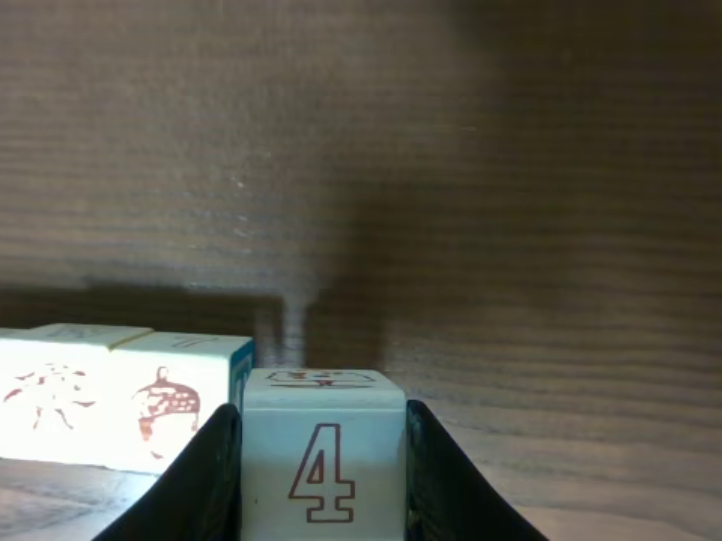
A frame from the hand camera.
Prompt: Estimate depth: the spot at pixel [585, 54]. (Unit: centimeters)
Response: 14.4 cm

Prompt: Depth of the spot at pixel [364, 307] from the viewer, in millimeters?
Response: 144 mm

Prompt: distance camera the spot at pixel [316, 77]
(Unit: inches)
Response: 5.6 in

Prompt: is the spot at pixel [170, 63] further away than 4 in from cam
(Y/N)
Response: Y

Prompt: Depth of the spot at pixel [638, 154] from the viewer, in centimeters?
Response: 14.5 cm

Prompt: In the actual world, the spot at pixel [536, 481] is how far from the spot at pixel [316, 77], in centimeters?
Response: 13.4 cm

